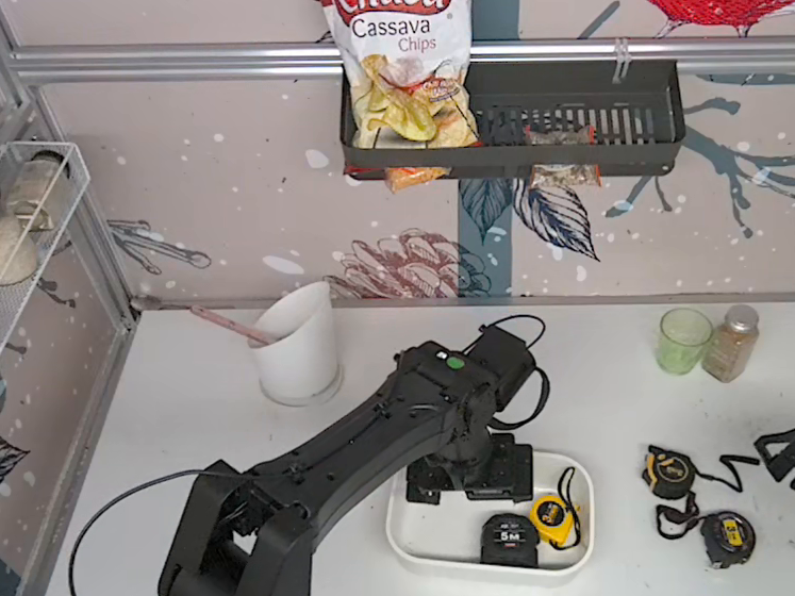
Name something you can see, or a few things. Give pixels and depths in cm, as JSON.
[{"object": "white pitcher", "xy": [301, 366], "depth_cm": 104.4}]
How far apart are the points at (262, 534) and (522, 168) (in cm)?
58.2
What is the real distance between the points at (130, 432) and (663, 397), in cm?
76.6
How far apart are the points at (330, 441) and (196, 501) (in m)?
0.103
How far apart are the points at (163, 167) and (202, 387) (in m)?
0.319
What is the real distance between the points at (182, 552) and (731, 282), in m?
1.008
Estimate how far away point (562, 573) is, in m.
0.875
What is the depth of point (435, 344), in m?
0.697
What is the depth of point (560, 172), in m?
0.914
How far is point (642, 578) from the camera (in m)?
0.938
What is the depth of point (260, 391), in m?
1.106
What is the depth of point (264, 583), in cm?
50.2
